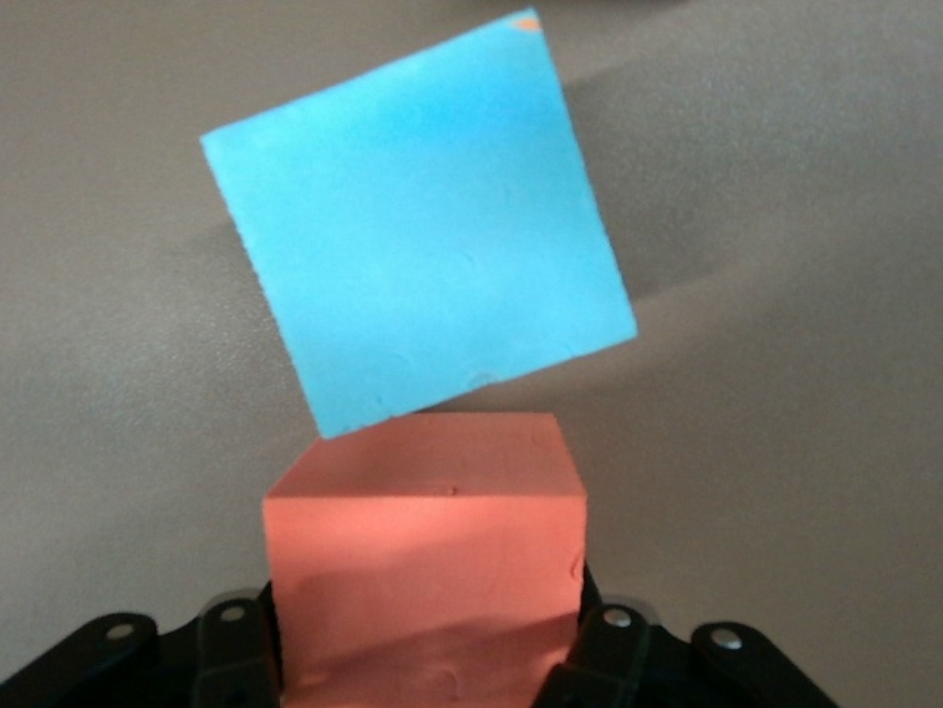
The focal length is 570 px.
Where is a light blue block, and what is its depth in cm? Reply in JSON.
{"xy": [414, 210], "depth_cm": 9.8}
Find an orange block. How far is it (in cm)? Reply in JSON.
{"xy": [428, 531], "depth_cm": 10.8}
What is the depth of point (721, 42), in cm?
14.7
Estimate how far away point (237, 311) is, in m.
0.163
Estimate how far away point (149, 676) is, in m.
0.102
